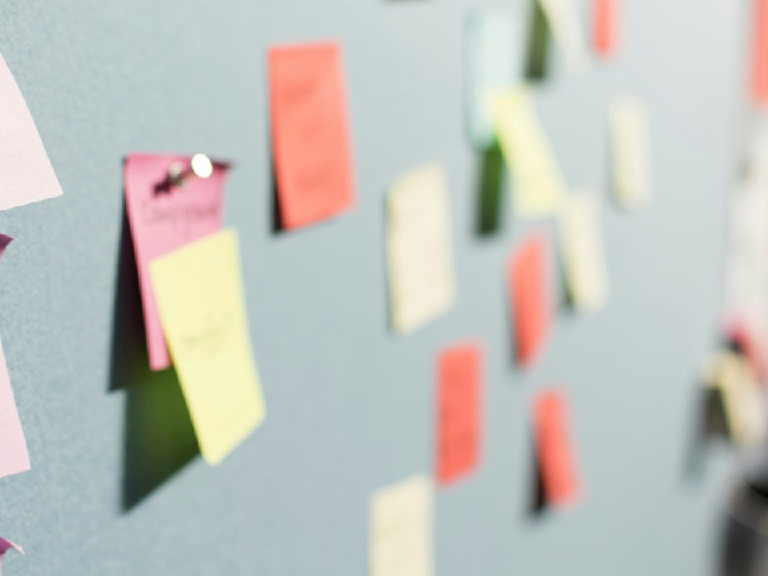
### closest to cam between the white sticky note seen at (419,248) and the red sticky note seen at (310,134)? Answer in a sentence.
Between the white sticky note seen at (419,248) and the red sticky note seen at (310,134), the one that comes first in depth is the red sticky note.

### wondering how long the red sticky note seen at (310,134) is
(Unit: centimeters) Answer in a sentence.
The actual length of the red sticky note seen at (310,134) is close to 7.1 cm.

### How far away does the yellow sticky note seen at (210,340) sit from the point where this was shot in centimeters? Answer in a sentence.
From the lens, the yellow sticky note seen at (210,340) is about 46.1 cm away.

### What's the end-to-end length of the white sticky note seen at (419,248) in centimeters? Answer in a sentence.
The longest side of the white sticky note seen at (419,248) is approximately 7.6 cm.

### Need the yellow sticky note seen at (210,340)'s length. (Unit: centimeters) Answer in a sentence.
Taking its longest dimension, the yellow sticky note seen at (210,340) measures about 7.9 cm.

